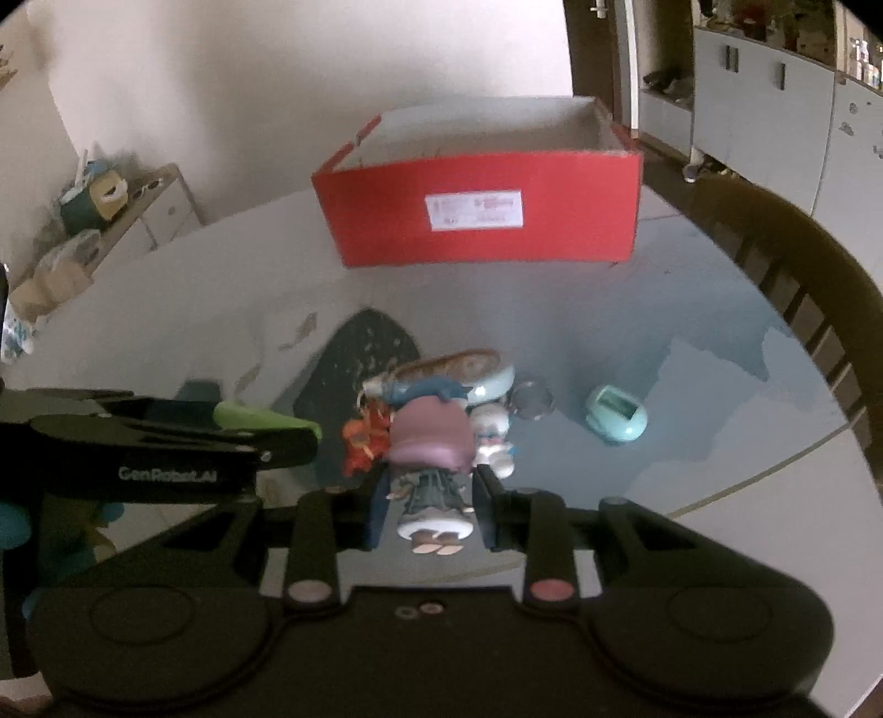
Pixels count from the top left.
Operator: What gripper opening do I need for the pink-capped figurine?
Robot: 3.3 centimeters
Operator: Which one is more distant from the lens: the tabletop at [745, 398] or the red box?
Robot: the red box
